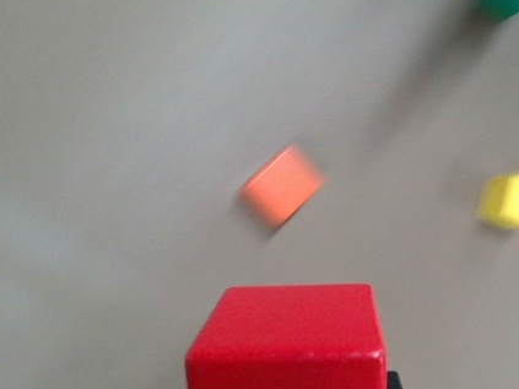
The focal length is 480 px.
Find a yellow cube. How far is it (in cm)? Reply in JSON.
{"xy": [515, 199], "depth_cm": 54.9}
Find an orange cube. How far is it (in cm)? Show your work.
Pixel: (287, 181)
Edge pixels: (264, 167), (301, 204)
Apparent span = √((301 - 264)² + (204 - 167)²) = 52 px
Actual span ≈ 4.9 cm
Distance from the camera = focal length · actual span / apparent span = 480 · 4.9 / 52 = 45.2 cm
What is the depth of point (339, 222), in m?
0.52
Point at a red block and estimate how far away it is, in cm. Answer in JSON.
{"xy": [287, 363], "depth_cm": 11.9}
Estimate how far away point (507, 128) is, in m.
0.61
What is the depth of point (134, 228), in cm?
44.4
